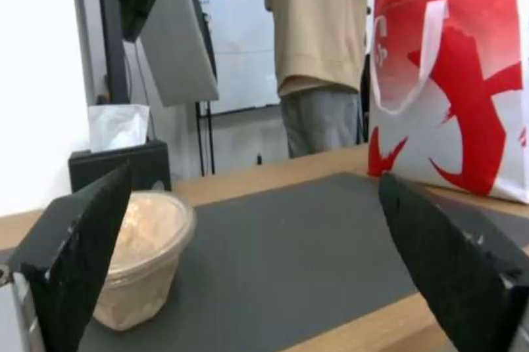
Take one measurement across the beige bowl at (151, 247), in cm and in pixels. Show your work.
Actual span ≈ 15.3 cm
Edge pixels: (125, 329), (169, 193)
Span in pixels = √((169 - 125)² + (329 - 193)²) = 143 px
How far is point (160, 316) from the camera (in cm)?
33.5
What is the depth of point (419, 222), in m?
0.102
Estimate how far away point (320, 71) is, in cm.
123.4
